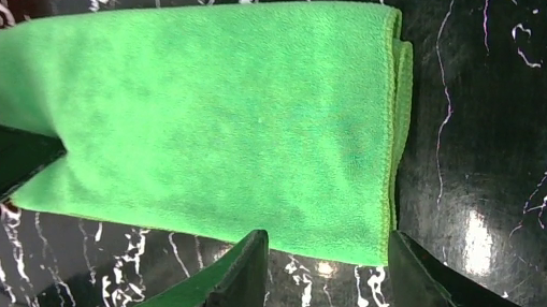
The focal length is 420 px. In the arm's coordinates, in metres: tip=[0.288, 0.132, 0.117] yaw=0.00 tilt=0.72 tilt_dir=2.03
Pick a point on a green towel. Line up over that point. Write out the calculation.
Green towel: pixel (224, 121)
Going straight down, the gripper lands at: (384, 187)
Offset right in the picture ~ -0.104 m
Offset up in the picture ~ 0.031 m
Picture right, in the arm's axes = (cos(yaw), sin(yaw)) = (cos(0.00), sin(0.00)) = (1.000, 0.000)
Picture up, in the arm's axes = (-sin(yaw), cos(yaw)) = (0.000, 1.000)
Move = offset right * picture right + offset up * picture up = -0.104 * (1.000, 0.000) + 0.031 * (0.000, 1.000) = (-0.104, 0.031) m
New position = tip + move = (0.288, 0.132) + (-0.104, 0.031) = (0.184, 0.163) m
Distance to move = sqrt((-0.104)**2 + 0.031**2) = 0.109 m
Lined up to begin with (within 0.02 m)? 0.109 >= 0.02, so no
